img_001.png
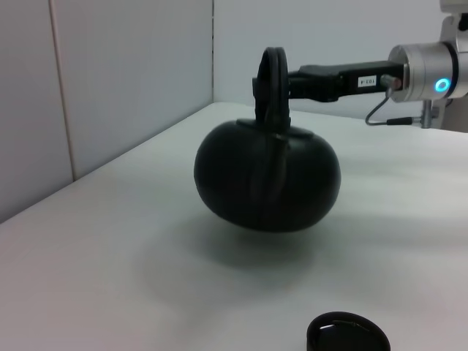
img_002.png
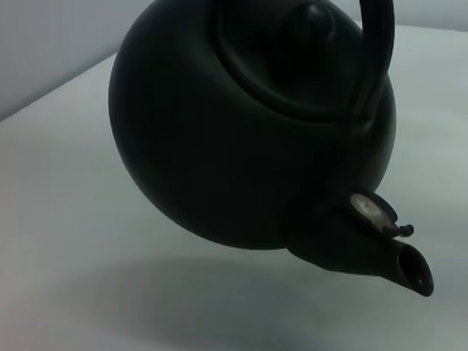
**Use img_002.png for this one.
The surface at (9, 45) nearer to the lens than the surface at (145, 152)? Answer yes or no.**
no

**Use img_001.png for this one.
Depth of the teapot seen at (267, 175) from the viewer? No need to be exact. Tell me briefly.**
Looks like 14 inches.

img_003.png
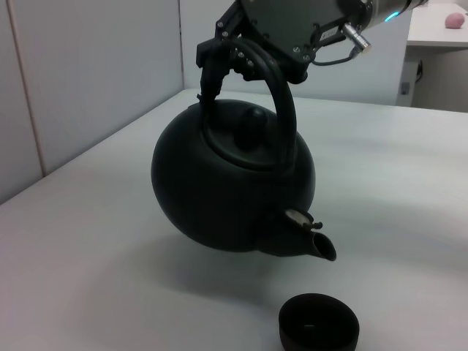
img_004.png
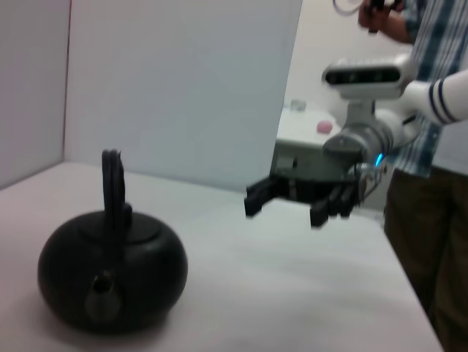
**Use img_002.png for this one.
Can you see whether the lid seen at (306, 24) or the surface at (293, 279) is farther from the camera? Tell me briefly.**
The surface at (293, 279) is the farther one.

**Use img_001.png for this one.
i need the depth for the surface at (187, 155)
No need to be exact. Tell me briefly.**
It's 25 inches away.

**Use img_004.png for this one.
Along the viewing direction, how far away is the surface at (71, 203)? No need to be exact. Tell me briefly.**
27 inches.

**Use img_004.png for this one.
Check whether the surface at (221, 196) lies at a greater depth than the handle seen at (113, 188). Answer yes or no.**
yes

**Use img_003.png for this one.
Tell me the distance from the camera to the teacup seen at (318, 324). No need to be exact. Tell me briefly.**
The teacup seen at (318, 324) sits about 12 inches away.

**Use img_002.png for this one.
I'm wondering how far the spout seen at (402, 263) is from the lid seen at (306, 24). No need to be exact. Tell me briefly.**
I'd say 4 inches.

